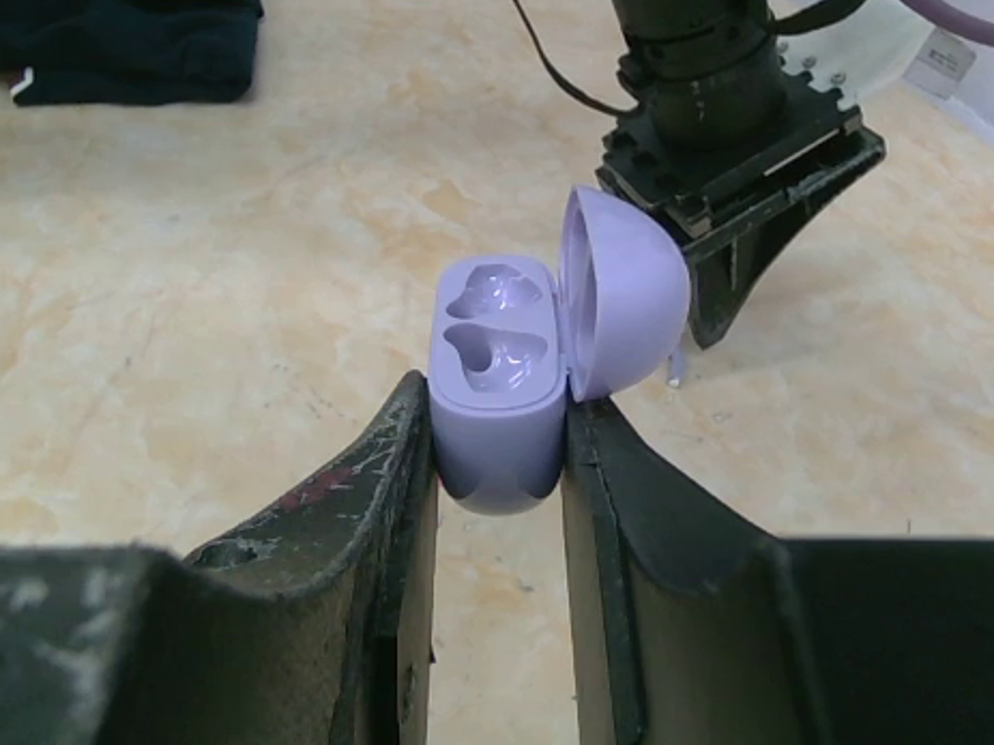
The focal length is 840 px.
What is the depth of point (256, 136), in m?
0.477
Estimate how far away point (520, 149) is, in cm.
52.3
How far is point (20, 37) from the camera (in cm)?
45.5
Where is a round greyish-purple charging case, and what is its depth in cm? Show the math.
Location: (522, 338)
Edge pixels: (436, 454), (643, 213)
Size in pixels = √((643 - 436)² + (454 - 213)²) = 318 px
True size ≈ 4.7 cm
Distance = focal length × true size / size in pixels = 840 × 4.7 / 318 = 12.4 cm
